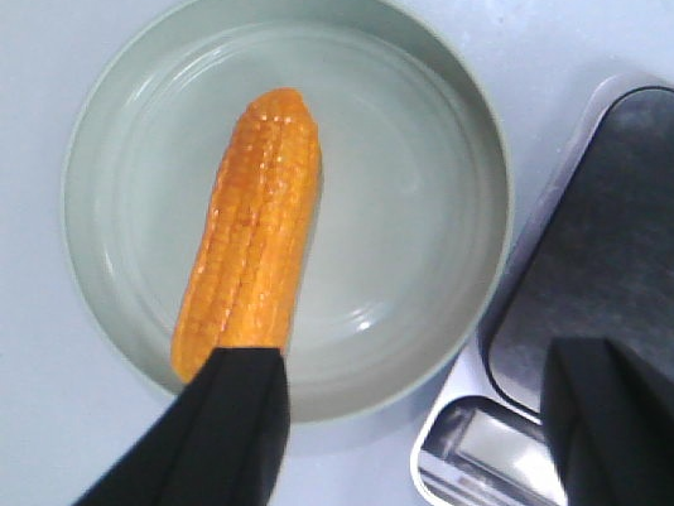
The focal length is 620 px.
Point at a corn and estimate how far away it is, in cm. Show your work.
Location: (245, 274)
Endpoints: (206, 226), (303, 252)
Span in pixels = sqrt((303 - 206)^2 + (252 - 226)^2) = 100 px
Real span ≈ 4.0 cm
Distance = focal length * real span / span in pixels = 620 * 4.0 / 100 = 24.8 cm
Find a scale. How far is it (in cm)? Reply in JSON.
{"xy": [663, 242], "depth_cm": 24.5}
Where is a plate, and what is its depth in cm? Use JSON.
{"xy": [410, 239], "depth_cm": 28.3}
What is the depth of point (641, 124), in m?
0.246
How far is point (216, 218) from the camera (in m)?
0.255
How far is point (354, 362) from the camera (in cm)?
27.9
